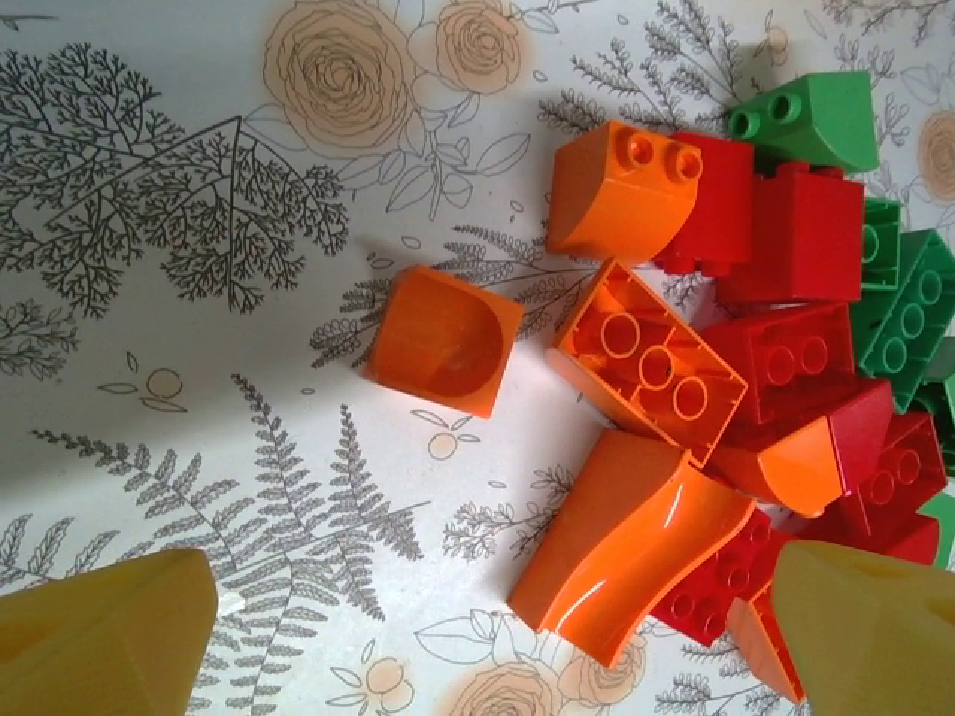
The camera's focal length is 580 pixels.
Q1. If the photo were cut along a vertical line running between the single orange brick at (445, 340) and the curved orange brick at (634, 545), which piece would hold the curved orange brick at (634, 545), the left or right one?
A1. right

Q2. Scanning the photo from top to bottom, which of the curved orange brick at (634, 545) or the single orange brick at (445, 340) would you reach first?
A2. the single orange brick

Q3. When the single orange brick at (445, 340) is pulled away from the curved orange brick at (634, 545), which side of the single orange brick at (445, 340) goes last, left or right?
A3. right

